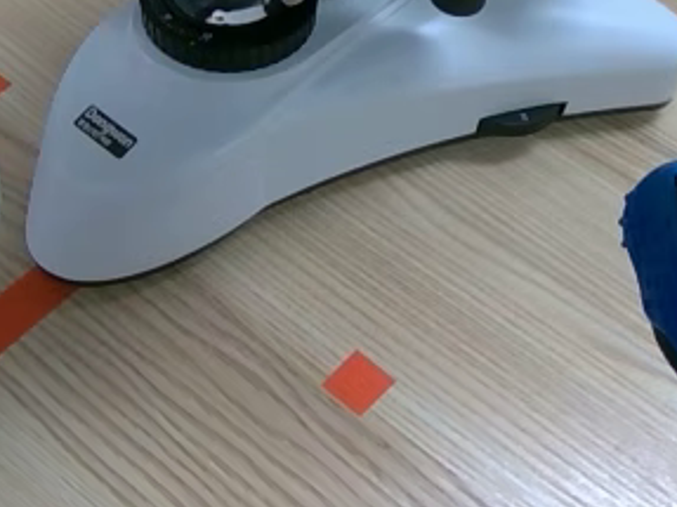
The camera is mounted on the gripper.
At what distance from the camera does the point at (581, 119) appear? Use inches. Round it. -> 17 in
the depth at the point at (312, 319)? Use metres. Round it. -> 0.36 m
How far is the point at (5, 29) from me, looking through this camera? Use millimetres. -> 427 mm
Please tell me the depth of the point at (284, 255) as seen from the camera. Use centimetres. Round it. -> 37 cm
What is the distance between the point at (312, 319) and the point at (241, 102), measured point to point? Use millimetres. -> 88 mm
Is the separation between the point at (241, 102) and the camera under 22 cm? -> nope
